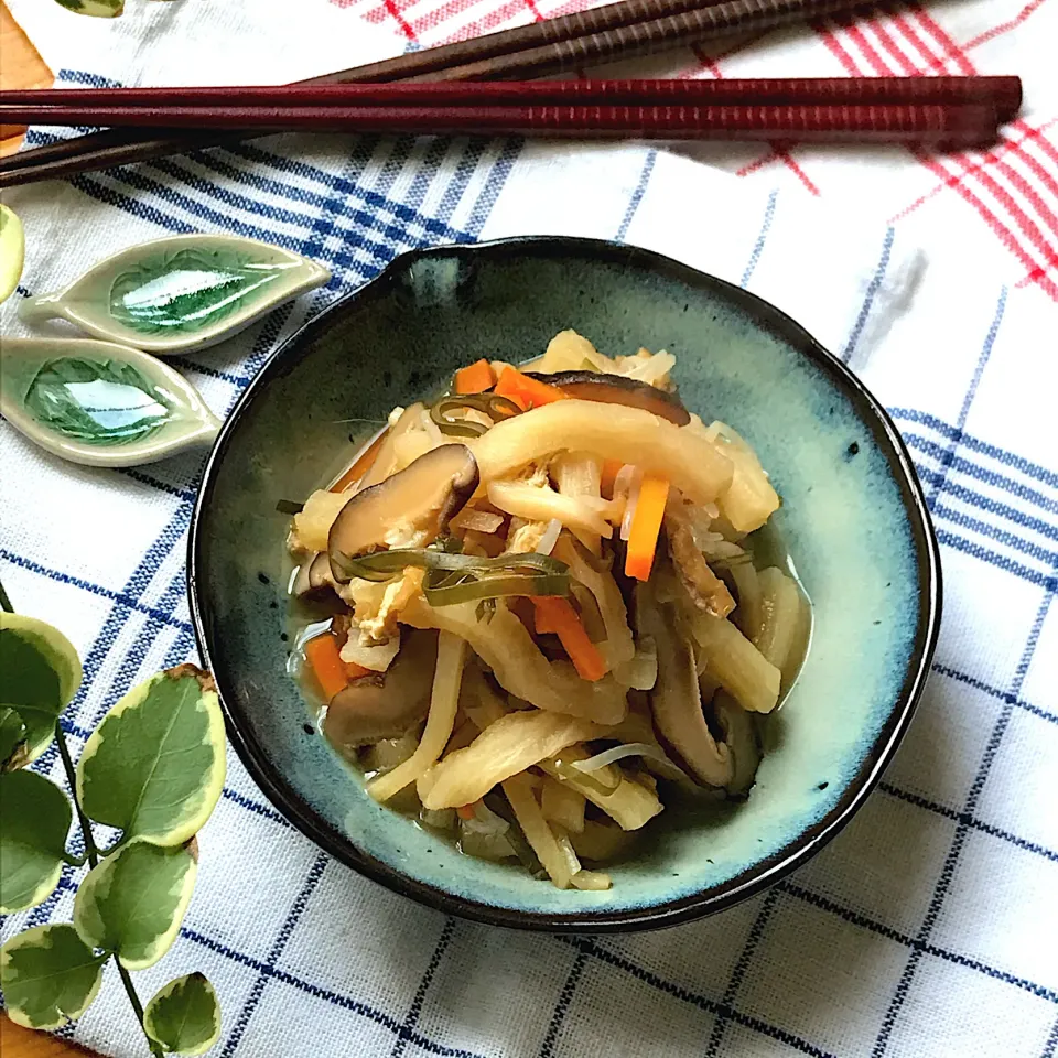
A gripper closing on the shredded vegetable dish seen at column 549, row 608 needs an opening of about 9 cm.
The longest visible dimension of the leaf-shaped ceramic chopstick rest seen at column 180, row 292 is 6 cm.
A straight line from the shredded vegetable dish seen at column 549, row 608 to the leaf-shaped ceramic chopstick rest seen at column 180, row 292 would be 11 cm long.
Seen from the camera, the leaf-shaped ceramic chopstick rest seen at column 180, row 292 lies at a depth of 37 cm.
